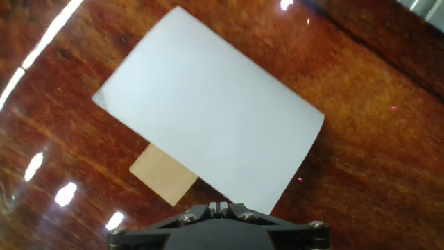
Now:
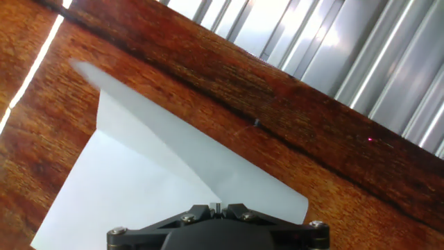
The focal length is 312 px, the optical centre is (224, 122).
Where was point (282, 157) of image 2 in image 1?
[346, 47]
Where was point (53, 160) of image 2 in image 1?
[136, 32]
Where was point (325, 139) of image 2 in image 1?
[386, 34]
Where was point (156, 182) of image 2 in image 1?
[230, 60]
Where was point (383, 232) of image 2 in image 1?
[428, 122]
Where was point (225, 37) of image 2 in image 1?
out of view
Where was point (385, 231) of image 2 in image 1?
[429, 121]
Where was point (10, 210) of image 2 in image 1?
[88, 77]
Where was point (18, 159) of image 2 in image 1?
[102, 29]
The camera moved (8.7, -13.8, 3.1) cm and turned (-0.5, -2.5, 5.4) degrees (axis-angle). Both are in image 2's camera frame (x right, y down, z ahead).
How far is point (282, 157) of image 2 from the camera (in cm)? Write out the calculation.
Match in image 1: (346, 47)
Lens distortion: small
Corrected for the turn = (346, 47) rotated by (0.5, 2.5, -5.4) degrees = (354, 31)
Parallax in y = 31 - 157 = -126 px
Pixels from centre = 31 - 122 = -91 px
Depth = (focal length · move down - pixels from centre · move ahead) / parallax = (312 · (-13.8) - (-91) · 3.1) / (-126) = (-4305.6 - (-282.1)) / (-126) = -4023.5 / (-126) = 31.9 cm
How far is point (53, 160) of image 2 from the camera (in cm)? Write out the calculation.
Match in image 1: (136, 32)
Lens distortion: small
Corrected for the turn = (136, 32) rotated by (0.5, 2.5, -5.4) degrees = (142, 38)
Parallax in y = 38 - 160 = -122 px
Pixels from centre = 38 - 122 = -84 px
Depth = (focal length · move down - pixels from centre · move ahead) / parallax = (312 · (-13.8) - (-84) · 3.1) / (-122) = (-4305.6 - (-260.4)) / (-122) = -4045.2 / (-122) = 33.2 cm
